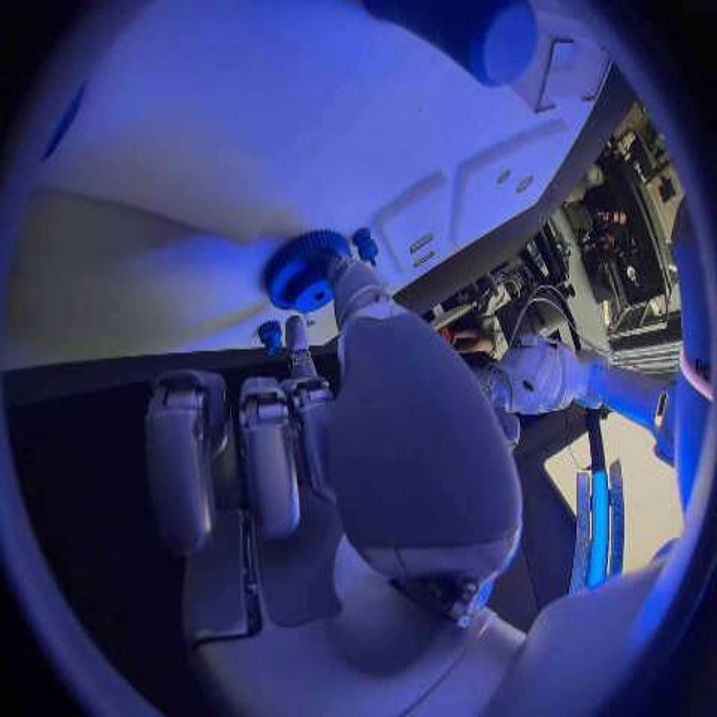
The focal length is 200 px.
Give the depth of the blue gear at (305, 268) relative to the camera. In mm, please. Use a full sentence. From where the picture was taken, the blue gear at (305, 268) is about 114 mm away.
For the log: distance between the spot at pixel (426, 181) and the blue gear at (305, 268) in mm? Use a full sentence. The spot at pixel (426, 181) and the blue gear at (305, 268) sit about 88 mm from each other.
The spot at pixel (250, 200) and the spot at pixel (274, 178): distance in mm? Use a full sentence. Measured point to point, the spot at pixel (250, 200) and the spot at pixel (274, 178) are 12 mm apart.
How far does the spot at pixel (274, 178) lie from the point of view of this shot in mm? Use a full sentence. The scene depth at the spot at pixel (274, 178) is 63 mm.
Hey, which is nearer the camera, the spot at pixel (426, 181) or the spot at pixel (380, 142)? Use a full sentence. Checking the spot at pixel (426, 181) against the spot at pixel (380, 142), the one with less depth is the spot at pixel (380, 142).
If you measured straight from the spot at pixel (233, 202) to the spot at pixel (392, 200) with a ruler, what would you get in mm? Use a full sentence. The vector from the spot at pixel (233, 202) to the spot at pixel (392, 200) has a length of 92 mm.
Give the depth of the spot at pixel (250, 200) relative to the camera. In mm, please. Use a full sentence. The spot at pixel (250, 200) appears at a camera distance of 65 mm.
